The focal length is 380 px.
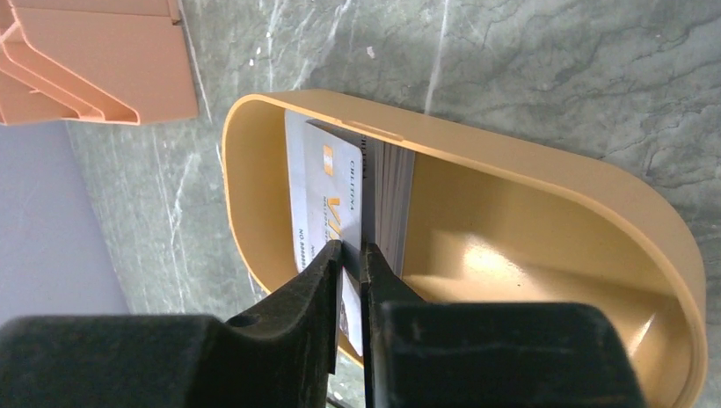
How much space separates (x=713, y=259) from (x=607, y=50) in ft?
0.217

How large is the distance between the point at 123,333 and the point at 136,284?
65.6 cm

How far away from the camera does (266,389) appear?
0.050m

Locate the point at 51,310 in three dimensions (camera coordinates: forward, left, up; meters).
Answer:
(0.632, 0.508, -0.176)

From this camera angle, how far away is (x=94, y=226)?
26.34 inches

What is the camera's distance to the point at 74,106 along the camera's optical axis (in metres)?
0.361

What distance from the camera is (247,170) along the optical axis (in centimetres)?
19.5

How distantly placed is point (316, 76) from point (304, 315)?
144 mm

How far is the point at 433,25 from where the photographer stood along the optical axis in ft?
0.464

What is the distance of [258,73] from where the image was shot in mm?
223

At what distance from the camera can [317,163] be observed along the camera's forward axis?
0.158 m

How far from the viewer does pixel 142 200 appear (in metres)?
0.445

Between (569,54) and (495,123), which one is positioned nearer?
(569,54)

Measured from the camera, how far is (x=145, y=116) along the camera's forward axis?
26.1 cm

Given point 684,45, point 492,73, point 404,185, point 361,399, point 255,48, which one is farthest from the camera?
point 361,399

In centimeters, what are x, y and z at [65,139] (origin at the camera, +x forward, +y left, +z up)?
(63.8, 49.1, 10.8)

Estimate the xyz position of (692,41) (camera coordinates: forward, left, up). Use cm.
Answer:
(9.4, -8.5, 4.1)

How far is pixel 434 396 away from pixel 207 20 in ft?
0.897

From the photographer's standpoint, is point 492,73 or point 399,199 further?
point 399,199

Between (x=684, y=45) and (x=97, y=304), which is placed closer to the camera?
(x=684, y=45)

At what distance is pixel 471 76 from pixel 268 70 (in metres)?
0.126

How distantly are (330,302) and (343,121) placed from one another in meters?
0.060

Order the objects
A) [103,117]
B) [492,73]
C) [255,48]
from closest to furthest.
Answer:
[492,73] → [255,48] → [103,117]
